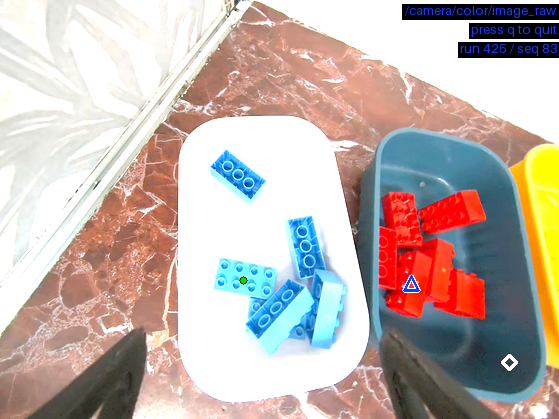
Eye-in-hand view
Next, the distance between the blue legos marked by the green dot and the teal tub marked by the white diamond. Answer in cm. 26.5 cm
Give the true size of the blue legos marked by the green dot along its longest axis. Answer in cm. 6.3 cm
